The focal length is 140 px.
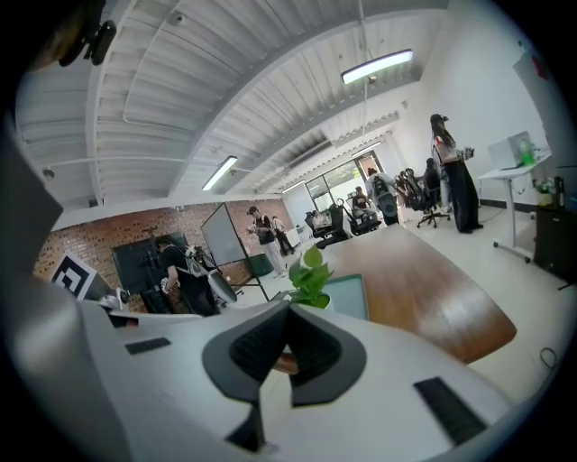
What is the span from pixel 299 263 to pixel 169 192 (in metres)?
3.58

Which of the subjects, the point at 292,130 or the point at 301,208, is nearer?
the point at 292,130

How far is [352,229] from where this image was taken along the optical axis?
2.61m

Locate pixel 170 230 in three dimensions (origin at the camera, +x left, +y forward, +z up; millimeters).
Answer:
(2576, 2460, -17)

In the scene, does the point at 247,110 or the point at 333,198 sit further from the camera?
the point at 333,198

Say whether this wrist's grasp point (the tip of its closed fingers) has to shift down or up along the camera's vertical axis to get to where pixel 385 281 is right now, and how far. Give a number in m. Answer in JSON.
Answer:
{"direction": "down", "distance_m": 0.119}

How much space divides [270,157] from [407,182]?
10.204ft

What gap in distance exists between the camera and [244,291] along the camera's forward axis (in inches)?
118.43

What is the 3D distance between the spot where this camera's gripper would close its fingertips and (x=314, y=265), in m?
0.25

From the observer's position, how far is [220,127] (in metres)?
1.85

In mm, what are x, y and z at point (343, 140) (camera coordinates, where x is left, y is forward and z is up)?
(-1827, 3870, 2969)

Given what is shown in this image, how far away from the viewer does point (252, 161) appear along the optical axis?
3343mm

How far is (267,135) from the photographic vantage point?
2597 millimetres

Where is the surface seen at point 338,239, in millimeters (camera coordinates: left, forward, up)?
(-931, 2416, -180)

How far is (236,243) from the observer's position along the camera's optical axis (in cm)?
195.0

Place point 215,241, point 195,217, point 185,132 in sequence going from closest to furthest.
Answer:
point 185,132
point 215,241
point 195,217

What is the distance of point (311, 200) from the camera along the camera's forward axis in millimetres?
5059

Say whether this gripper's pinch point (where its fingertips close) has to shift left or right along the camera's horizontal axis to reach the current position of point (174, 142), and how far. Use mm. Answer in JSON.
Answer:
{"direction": "left", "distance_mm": 1826}

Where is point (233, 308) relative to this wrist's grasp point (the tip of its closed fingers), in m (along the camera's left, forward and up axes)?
(1.022, 2.186, -1.442)

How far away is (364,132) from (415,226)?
11.013ft

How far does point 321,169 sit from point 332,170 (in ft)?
1.34

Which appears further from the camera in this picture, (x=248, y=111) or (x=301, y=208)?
(x=301, y=208)

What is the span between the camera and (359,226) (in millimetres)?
2436

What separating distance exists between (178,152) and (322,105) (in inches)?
114.18

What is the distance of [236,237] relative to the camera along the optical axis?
6.287ft

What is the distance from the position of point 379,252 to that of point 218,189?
14.379 feet

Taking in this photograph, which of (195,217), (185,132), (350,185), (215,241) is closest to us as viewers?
(185,132)
